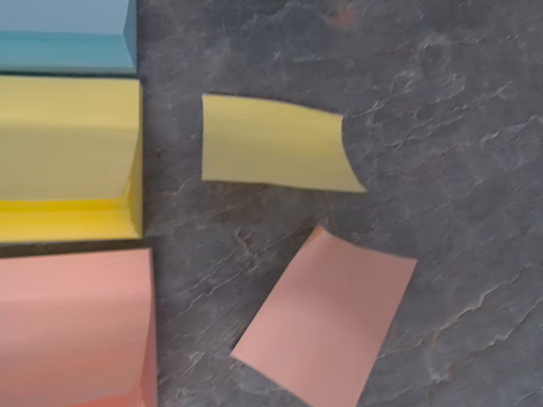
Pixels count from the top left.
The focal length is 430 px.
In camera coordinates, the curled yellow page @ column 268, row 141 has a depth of twenty-three centimetres.
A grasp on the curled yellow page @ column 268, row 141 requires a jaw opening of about four centimetres.
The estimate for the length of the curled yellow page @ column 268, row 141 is eight centimetres.
